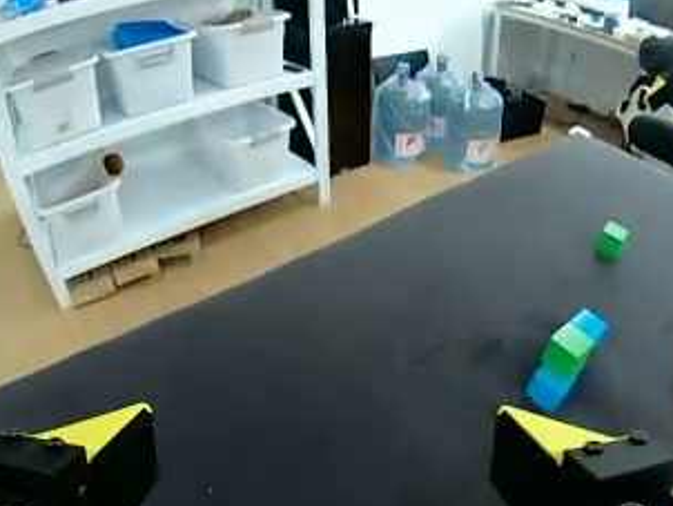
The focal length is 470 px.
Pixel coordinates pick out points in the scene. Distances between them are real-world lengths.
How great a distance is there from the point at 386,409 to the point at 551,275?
258mm

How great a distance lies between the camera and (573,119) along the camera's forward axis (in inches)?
98.96

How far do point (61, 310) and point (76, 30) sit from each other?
1.00 m

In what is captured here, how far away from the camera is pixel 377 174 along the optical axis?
2.10 m

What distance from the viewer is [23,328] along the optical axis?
1335 millimetres

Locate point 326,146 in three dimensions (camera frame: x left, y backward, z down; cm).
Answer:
(3.8, -181.3, -42.0)

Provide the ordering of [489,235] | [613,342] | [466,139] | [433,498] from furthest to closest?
[466,139], [489,235], [613,342], [433,498]

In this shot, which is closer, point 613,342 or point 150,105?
point 613,342

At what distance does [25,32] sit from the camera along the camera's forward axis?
972 mm

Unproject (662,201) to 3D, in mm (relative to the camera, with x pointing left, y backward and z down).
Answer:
(-527, -622, -79)

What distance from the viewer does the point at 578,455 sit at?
2.89 inches

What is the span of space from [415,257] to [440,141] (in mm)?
1777

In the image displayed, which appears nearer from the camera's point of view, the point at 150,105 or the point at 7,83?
the point at 7,83

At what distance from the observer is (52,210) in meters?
1.25

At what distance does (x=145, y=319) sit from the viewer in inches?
55.31

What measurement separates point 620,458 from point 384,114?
83.41 inches

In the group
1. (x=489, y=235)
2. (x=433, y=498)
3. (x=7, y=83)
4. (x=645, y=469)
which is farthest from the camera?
(x=7, y=83)

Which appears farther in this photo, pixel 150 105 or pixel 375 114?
pixel 375 114

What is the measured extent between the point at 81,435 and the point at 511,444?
0.313 ft

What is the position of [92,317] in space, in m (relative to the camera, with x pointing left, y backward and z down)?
(0.808, -1.401, 0.219)

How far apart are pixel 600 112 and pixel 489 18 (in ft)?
2.97

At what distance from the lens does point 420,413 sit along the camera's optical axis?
358 mm

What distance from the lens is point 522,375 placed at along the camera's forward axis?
0.38m
